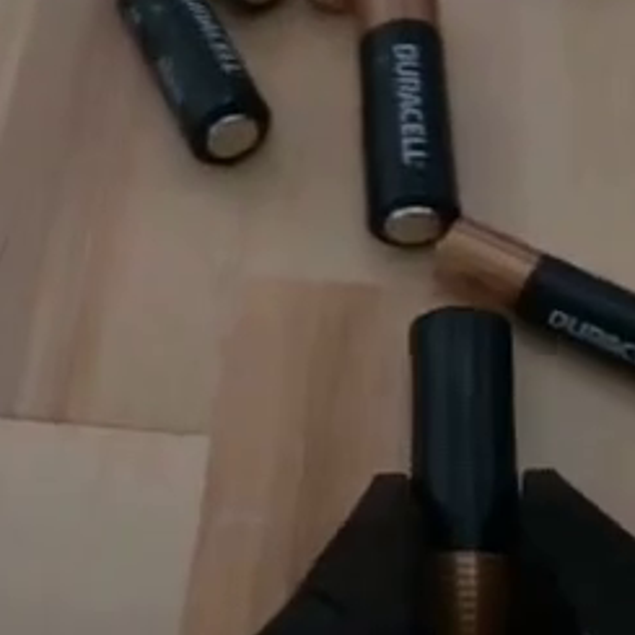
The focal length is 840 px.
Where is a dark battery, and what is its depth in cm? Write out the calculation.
Pixel: (405, 120)
Opposite edges: (363, 98), (446, 91)
Size in the image = sqrt((446 - 363)^2 + (98 - 91)^2) = 83 px
Physical size: about 1.2 cm
Depth = focal length * physical size / size in the image = 840 * 1.2 / 83 = 12.1 cm
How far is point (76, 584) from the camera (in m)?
0.11
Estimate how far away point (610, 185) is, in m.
0.13
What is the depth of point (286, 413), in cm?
12.0
